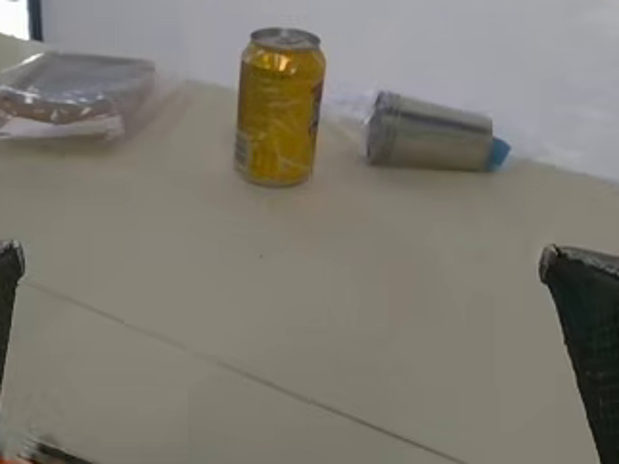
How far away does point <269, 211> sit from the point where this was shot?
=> Roughly 56.5 cm from the viewpoint.
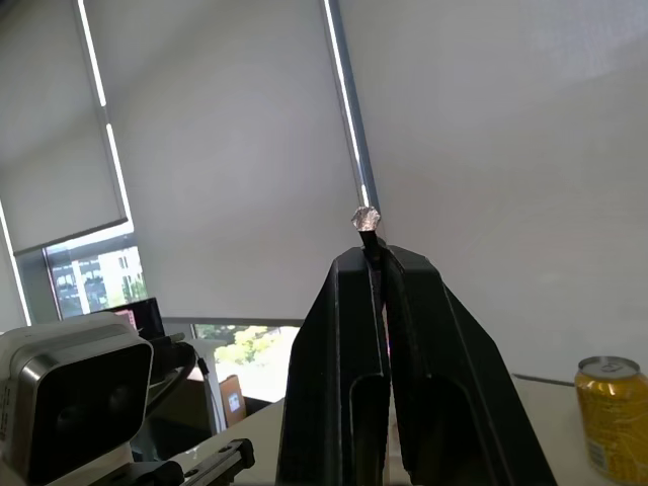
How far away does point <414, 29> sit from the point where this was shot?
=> Roughly 69.5 cm from the viewpoint.
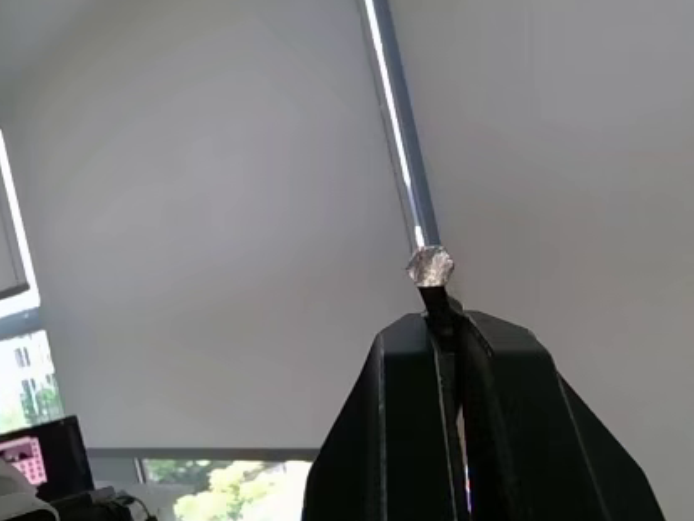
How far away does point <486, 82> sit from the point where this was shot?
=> Roughly 75.5 cm from the viewpoint.
